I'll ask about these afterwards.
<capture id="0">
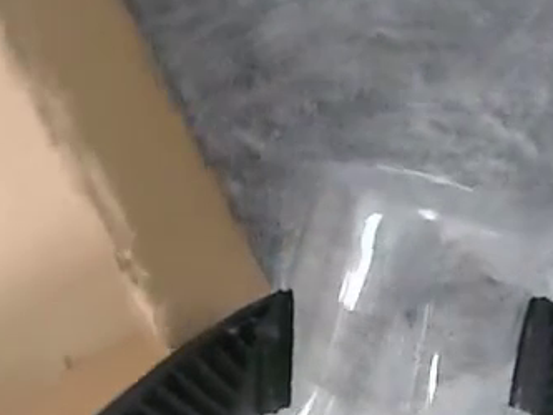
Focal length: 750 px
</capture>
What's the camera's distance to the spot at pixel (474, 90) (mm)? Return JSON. {"estimate_mm": 135}
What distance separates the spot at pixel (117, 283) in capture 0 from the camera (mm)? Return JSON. {"estimate_mm": 161}
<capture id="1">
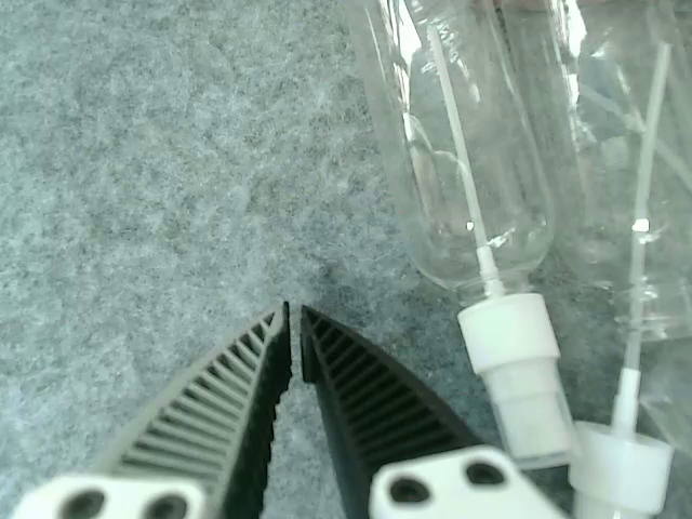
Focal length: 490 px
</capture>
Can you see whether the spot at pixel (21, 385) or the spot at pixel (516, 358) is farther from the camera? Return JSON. {"estimate": "spot at pixel (21, 385)"}
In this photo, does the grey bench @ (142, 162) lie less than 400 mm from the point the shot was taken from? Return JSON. {"estimate": true}
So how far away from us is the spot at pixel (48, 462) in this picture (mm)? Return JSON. {"estimate_mm": 166}
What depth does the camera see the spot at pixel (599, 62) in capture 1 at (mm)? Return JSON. {"estimate_mm": 151}
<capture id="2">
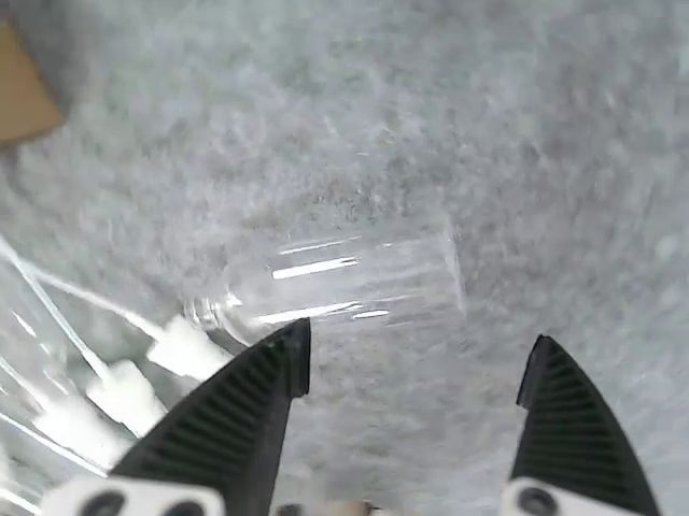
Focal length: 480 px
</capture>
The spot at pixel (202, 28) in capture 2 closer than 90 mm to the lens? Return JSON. {"estimate": false}
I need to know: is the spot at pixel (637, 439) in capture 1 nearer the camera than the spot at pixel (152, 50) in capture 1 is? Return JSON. {"estimate": true}
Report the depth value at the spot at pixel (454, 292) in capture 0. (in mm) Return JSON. {"estimate_mm": 146}
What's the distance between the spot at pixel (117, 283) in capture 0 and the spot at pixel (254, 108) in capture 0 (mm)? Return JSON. {"estimate_mm": 47}
